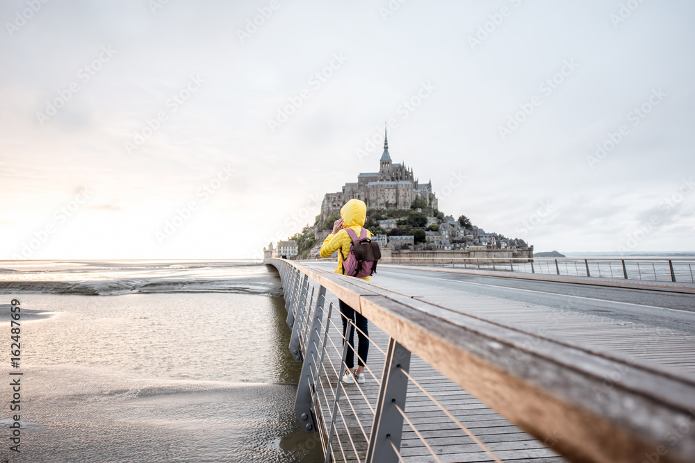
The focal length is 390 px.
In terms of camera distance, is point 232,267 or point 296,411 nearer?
point 296,411

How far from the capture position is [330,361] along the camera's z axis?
4207mm

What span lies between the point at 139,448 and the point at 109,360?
3885 mm

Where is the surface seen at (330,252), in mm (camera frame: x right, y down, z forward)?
(-181, 221, 4180)

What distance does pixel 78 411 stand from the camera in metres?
4.06

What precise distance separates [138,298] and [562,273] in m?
19.0

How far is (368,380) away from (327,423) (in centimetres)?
92

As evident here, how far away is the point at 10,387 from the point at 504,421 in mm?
5691

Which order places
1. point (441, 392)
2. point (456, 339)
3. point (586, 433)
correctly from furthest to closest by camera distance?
point (441, 392) > point (456, 339) > point (586, 433)

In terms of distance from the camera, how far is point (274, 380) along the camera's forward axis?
5.41 metres

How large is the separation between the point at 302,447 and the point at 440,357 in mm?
2824

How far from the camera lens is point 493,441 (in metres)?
2.58

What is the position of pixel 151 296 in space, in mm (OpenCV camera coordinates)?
(-8833, 2918, 17781)

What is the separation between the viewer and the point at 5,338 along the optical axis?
848 centimetres

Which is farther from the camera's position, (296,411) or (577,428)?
(296,411)

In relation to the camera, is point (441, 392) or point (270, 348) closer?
point (441, 392)

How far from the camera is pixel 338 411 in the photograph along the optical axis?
3.13m

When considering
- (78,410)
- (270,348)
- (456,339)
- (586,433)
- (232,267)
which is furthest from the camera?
(232,267)

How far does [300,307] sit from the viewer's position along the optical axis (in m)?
6.07

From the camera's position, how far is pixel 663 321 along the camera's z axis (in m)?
6.19

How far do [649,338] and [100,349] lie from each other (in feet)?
28.5

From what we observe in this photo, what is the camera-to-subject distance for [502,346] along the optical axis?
909mm

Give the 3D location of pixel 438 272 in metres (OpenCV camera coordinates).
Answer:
(4.66, 2.11, 20.23)
